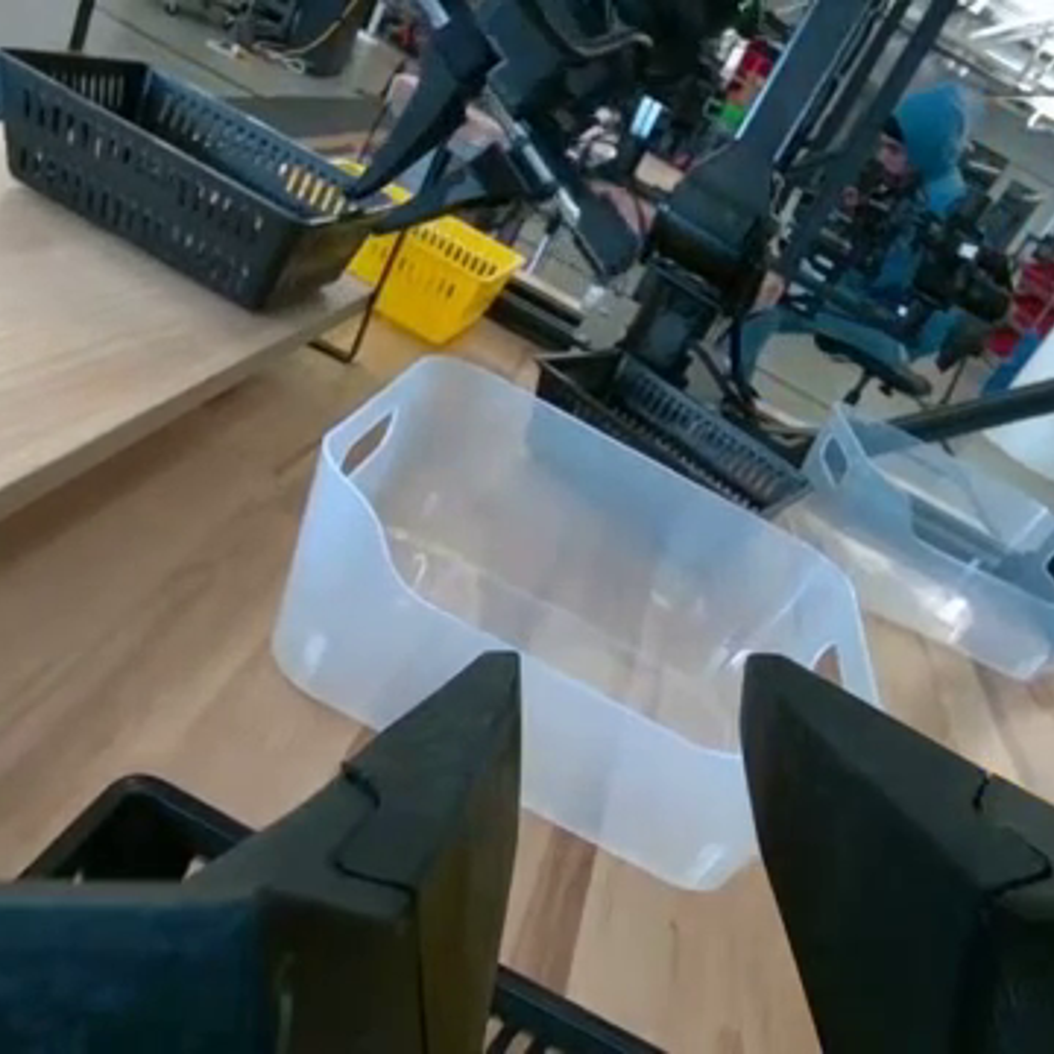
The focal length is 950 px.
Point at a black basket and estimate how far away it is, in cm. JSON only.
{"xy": [657, 423], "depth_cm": 63.0}
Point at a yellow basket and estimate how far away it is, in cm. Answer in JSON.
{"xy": [455, 267], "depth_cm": 62.4}
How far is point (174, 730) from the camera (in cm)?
27.8
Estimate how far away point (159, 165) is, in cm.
41.7
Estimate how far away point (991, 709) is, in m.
0.56
